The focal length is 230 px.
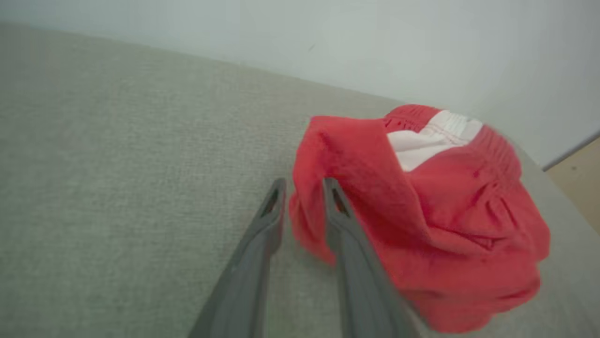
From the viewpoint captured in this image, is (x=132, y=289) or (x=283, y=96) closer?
(x=132, y=289)

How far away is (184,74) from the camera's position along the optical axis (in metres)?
0.24

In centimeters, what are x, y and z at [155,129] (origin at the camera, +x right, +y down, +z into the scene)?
(-11.3, -3.8, 17.5)

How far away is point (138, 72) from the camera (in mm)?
214

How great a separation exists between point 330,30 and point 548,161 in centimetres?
117.1

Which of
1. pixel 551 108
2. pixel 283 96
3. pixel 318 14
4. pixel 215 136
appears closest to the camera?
pixel 215 136

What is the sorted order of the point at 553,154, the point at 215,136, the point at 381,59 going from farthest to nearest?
the point at 553,154
the point at 381,59
the point at 215,136

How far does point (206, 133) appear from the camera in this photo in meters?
0.19

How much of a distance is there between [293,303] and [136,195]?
0.381 feet

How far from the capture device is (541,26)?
462mm

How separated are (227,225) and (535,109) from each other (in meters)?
0.96

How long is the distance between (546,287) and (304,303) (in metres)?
0.28

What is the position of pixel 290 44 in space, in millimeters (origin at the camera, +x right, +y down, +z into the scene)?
(-18, -249, 419)

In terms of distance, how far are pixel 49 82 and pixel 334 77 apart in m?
0.44

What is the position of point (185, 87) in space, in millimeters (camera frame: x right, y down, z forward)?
(-114, -91, 224)

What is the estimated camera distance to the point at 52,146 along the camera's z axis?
0.14 metres

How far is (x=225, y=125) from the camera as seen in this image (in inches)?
8.11

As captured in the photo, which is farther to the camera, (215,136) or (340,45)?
(340,45)

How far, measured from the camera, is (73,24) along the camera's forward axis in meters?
0.33

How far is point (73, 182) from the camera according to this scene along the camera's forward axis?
13.0 centimetres

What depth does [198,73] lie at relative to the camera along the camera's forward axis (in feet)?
0.82

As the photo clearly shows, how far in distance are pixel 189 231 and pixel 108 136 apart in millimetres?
95

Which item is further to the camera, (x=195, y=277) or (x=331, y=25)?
(x=331, y=25)
